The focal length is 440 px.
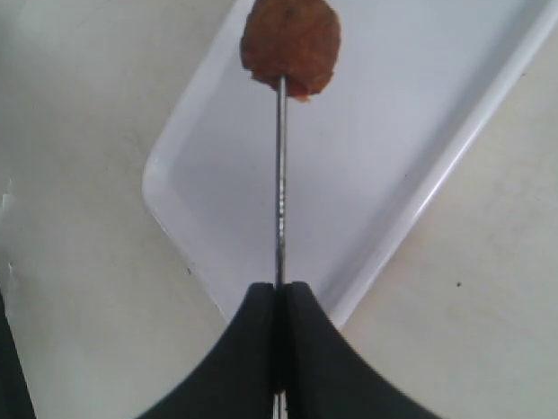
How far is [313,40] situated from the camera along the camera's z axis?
100 millimetres

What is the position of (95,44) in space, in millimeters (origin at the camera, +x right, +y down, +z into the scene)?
(-188, -169, 450)

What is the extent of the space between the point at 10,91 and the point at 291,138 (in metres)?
0.54

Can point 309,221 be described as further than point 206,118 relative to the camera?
No

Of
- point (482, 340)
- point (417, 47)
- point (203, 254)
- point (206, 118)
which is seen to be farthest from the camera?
point (206, 118)

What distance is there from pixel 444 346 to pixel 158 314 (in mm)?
179

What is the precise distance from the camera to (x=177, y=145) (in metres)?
0.30

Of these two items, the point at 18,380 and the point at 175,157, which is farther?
the point at 18,380

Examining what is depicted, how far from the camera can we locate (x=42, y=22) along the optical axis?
0.59 meters

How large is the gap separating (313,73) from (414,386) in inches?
5.04

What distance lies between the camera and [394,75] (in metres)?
0.21

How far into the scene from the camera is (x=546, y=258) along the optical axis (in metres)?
0.15

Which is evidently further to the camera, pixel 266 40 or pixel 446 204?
pixel 446 204

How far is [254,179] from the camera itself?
0.25 meters

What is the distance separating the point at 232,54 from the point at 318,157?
0.371ft

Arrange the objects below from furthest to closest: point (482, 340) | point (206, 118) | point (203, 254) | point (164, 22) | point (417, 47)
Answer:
point (164, 22), point (206, 118), point (203, 254), point (417, 47), point (482, 340)

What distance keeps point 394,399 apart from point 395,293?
122mm

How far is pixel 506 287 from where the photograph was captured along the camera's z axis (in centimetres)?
15.9

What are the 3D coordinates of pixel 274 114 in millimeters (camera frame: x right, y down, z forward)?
(-3, -54, 251)

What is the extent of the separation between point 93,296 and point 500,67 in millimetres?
305

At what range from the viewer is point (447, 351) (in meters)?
0.17

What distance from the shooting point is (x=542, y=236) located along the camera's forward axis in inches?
6.11

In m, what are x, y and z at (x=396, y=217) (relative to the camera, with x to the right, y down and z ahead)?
(0.050, 0.003, 0.188)
